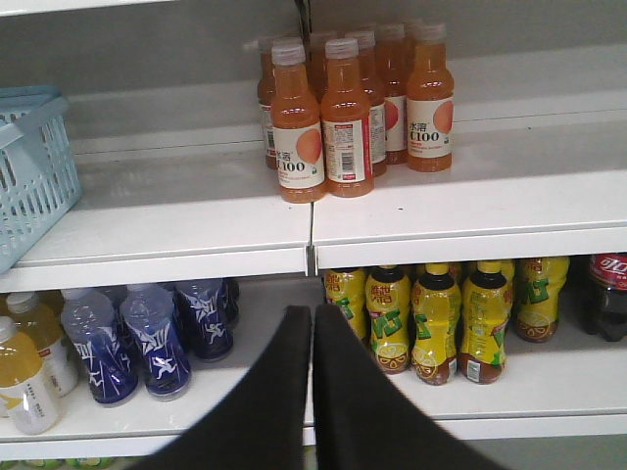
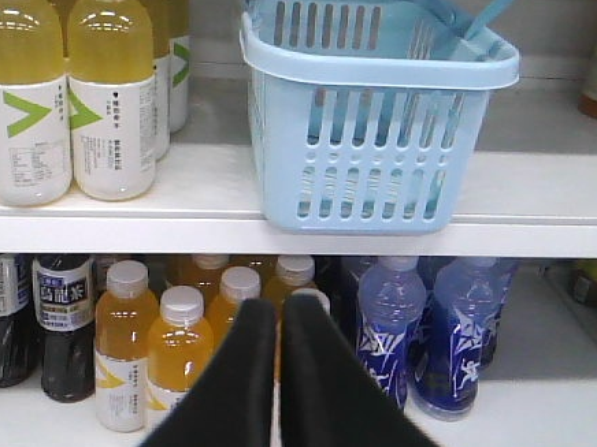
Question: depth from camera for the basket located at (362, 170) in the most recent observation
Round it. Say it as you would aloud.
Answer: fifty centimetres

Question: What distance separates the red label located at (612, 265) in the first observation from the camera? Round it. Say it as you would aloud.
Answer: seventy-two centimetres

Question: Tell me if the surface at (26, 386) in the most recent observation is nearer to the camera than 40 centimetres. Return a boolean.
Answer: false

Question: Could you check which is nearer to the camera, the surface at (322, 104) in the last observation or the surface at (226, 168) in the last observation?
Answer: the surface at (322, 104) in the last observation

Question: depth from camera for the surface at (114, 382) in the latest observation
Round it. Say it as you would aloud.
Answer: sixty-eight centimetres

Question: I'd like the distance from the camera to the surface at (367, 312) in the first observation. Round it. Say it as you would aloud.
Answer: seventy-seven centimetres

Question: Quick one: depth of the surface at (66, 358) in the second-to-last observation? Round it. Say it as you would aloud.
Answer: seventy-seven centimetres

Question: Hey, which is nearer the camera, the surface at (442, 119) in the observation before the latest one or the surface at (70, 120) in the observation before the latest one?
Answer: the surface at (442, 119) in the observation before the latest one

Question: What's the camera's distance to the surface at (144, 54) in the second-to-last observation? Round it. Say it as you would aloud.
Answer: eighty centimetres

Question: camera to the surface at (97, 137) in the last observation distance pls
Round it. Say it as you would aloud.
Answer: fifty-one centimetres

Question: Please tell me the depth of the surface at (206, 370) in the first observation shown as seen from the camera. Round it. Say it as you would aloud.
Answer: eighty-one centimetres

